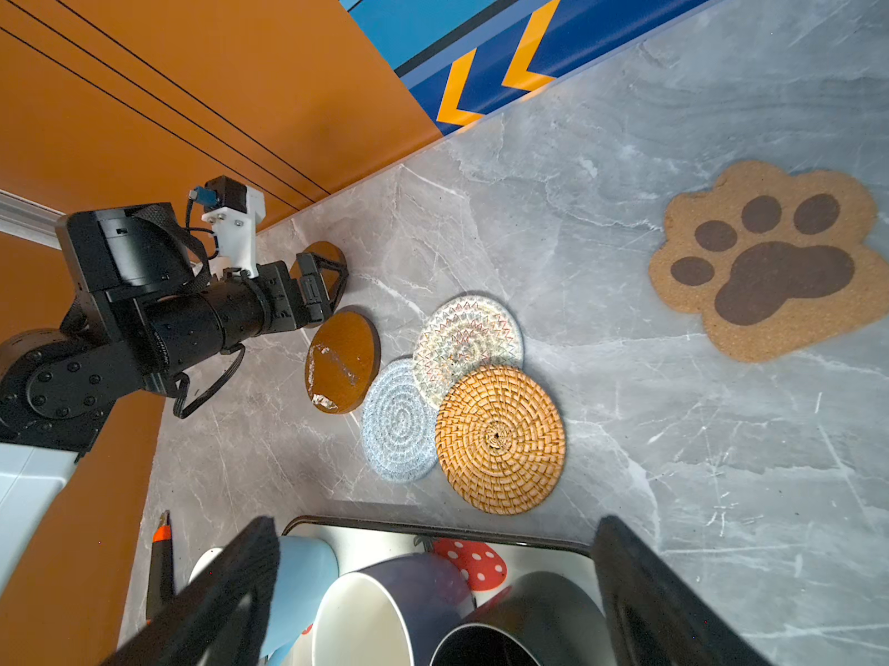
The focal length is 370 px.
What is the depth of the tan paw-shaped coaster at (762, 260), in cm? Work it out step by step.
Actual size ≈ 12.2 cm
Edges: (735, 163), (800, 347)
Apparent size = sqrt((800 - 735)^2 + (347 - 163)^2) = 195 px
Depth = focal length * actual size / apparent size = 370 * 12.2 / 195 = 23.1 cm
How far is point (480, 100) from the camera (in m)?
0.42
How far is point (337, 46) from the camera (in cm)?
36.0
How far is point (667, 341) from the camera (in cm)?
26.0
